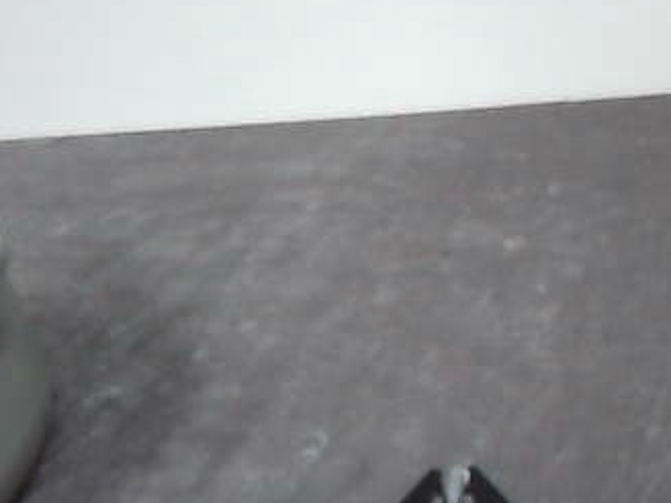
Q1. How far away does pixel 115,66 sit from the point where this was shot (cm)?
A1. 87.9

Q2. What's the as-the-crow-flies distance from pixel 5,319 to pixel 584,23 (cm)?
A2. 53.3

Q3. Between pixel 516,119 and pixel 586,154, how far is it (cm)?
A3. 11.0

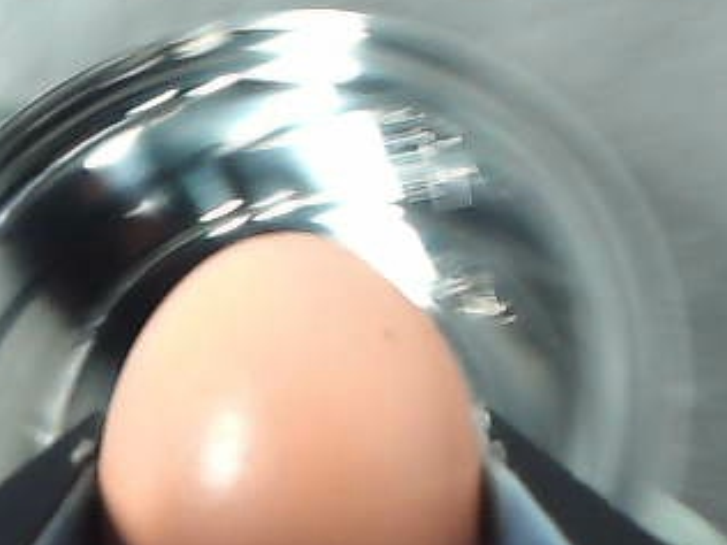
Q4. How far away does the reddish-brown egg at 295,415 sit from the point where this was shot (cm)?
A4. 10.2

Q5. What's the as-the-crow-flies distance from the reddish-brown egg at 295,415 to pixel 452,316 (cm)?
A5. 25.6

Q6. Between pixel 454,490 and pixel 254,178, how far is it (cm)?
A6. 27.7

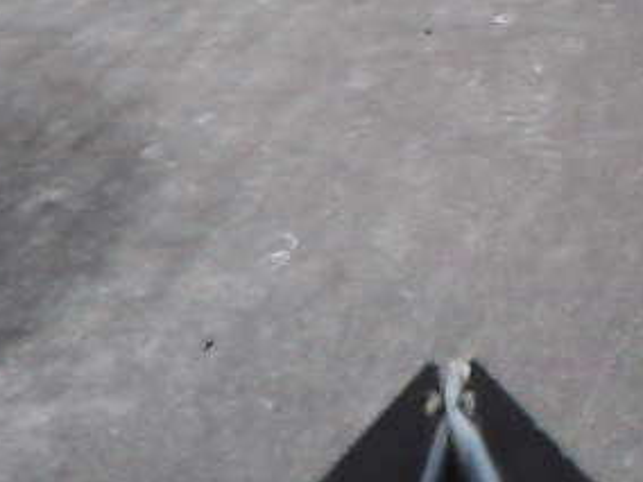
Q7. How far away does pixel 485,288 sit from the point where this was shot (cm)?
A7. 33.9

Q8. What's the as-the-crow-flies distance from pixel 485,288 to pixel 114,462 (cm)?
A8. 12.7

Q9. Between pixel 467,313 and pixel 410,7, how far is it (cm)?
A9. 26.0

